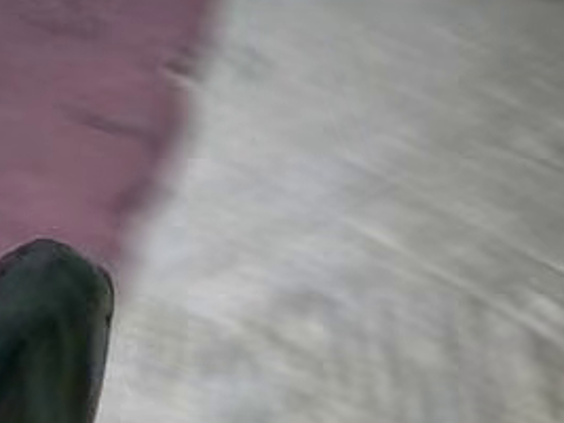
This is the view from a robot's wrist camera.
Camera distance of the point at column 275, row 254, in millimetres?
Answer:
The depth is 774 mm.
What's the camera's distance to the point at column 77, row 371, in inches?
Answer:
Somewhere near 3.5 in.
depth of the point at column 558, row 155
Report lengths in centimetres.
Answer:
The camera is 98.3 cm from the point at column 558, row 155.
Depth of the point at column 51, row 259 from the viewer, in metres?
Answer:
Estimated at 0.091 m.
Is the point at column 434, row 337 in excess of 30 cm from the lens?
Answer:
Yes
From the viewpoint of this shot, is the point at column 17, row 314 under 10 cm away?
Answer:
Yes
